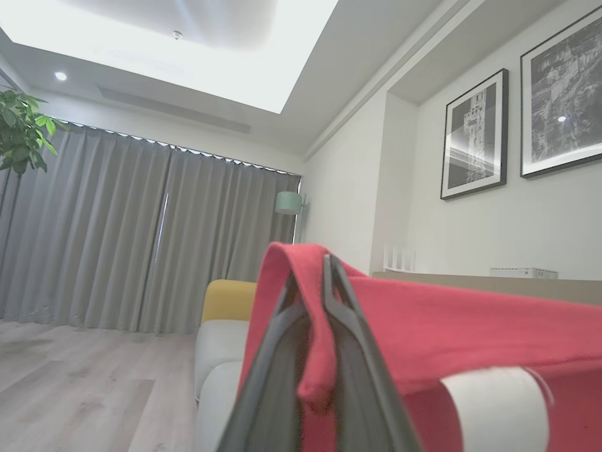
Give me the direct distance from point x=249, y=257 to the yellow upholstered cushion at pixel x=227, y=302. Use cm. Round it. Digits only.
99
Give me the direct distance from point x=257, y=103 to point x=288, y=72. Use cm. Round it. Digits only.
48
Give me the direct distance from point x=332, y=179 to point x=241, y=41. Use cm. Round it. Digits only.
131
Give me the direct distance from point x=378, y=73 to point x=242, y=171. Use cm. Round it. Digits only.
198
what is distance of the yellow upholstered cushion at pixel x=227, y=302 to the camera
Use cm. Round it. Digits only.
269
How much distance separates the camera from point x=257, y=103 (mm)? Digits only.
2923
